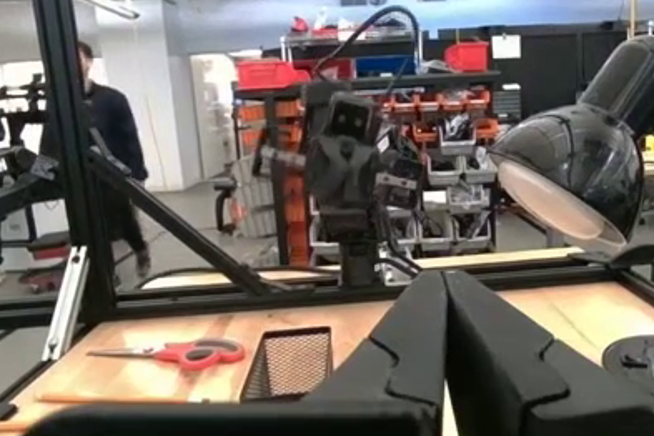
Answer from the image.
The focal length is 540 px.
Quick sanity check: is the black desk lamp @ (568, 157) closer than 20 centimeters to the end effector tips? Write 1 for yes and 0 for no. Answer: 0
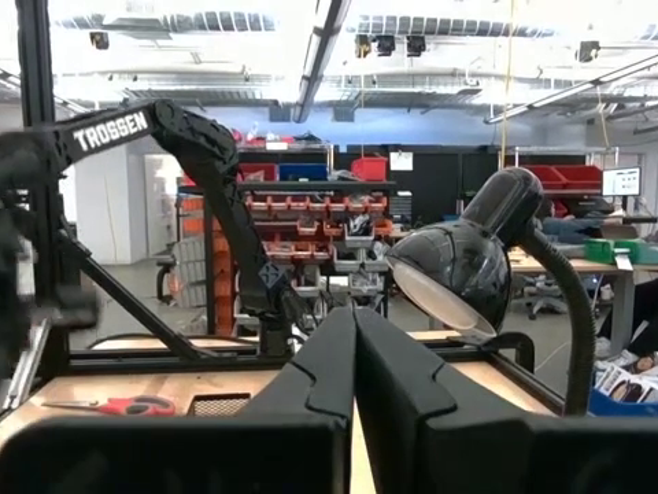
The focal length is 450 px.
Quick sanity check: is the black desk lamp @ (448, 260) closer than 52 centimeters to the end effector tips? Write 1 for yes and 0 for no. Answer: 1
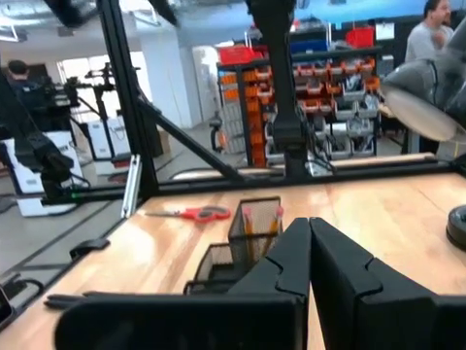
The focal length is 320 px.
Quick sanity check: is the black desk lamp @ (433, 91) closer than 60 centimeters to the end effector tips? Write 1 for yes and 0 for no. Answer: 1
